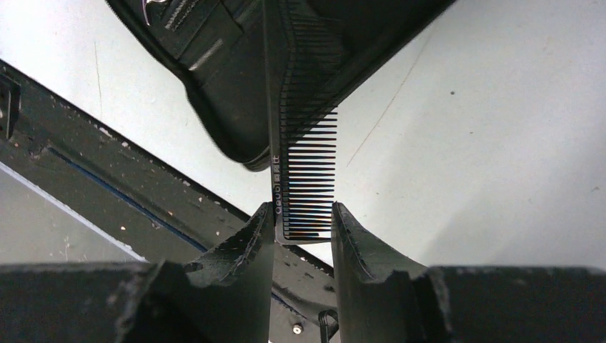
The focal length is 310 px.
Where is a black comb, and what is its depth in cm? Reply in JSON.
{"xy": [301, 42], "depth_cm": 11.5}
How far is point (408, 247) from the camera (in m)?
0.262
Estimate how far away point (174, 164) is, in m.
0.301
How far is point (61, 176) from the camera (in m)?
0.342
